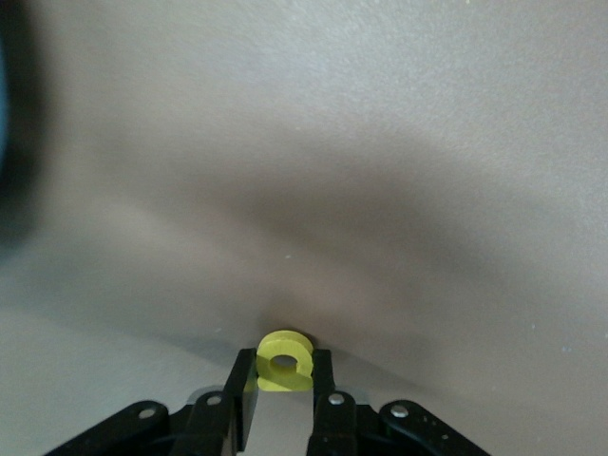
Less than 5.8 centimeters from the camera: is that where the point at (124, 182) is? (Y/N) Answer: N.
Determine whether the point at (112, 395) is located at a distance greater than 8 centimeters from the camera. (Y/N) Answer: Y.
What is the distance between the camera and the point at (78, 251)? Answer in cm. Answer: 15.6 centimeters.
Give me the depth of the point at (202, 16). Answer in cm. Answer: 12.4 centimeters.
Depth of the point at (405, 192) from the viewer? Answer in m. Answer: 0.136 meters.
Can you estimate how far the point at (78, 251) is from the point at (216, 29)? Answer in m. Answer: 0.106 meters.
